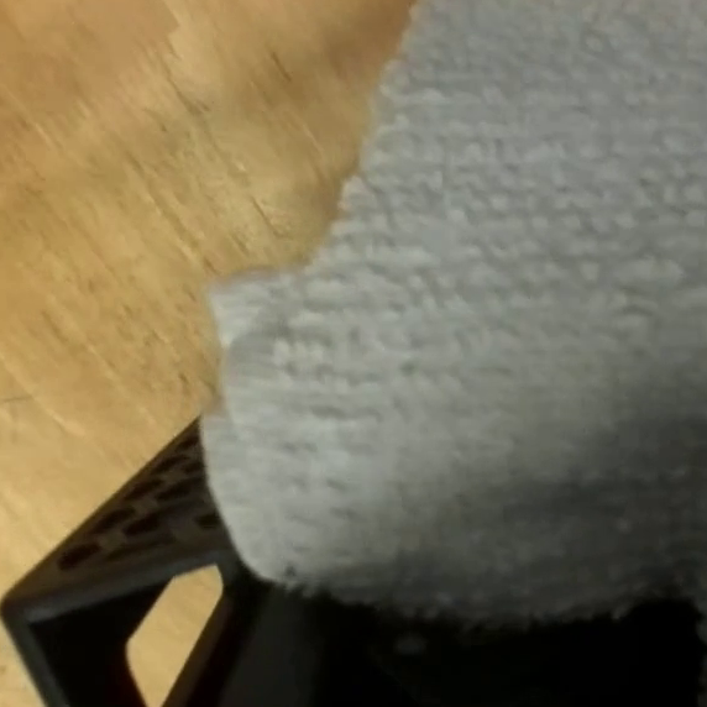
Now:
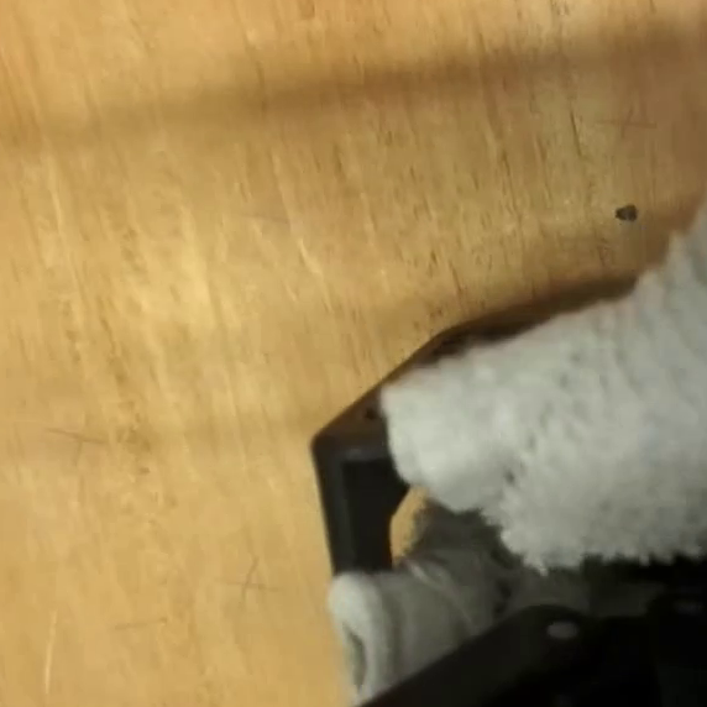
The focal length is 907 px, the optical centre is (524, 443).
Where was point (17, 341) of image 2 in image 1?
out of view
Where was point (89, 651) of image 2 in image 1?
out of view
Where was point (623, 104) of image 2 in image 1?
[297, 174]
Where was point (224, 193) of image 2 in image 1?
out of view
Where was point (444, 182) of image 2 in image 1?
[162, 307]
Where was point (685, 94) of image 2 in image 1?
[351, 144]
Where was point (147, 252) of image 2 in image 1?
out of view
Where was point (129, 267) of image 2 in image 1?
out of view
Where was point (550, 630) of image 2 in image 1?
on the gripper
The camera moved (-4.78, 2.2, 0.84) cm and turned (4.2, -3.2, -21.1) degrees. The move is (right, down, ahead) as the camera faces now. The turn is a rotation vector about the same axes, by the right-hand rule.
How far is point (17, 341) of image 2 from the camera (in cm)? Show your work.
In image 1: out of view, so can't triangulate
Depth ≈ 27.2 cm
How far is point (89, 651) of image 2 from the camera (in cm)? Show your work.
In image 1: out of view, so can't triangulate
Depth ≈ 29.4 cm
